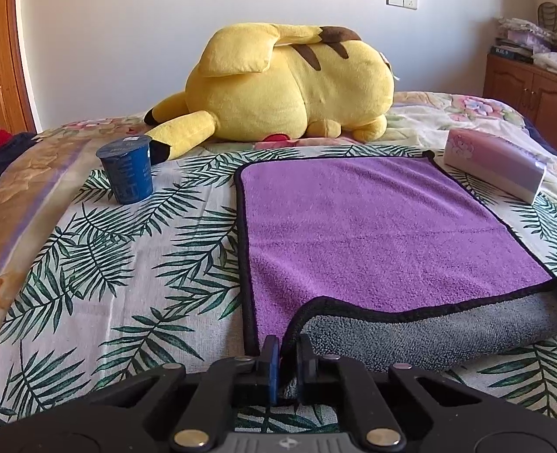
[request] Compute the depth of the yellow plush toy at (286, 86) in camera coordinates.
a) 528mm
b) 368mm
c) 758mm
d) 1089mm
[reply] a) 528mm
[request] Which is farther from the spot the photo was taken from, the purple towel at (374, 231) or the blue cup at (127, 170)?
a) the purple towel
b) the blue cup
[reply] b) the blue cup
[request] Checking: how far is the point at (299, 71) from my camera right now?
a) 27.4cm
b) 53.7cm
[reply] b) 53.7cm
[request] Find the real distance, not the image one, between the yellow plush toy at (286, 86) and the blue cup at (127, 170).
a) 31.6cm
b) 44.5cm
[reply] a) 31.6cm
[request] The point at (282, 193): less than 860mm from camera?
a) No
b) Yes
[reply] b) Yes
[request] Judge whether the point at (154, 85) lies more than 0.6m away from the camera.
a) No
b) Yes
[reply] b) Yes
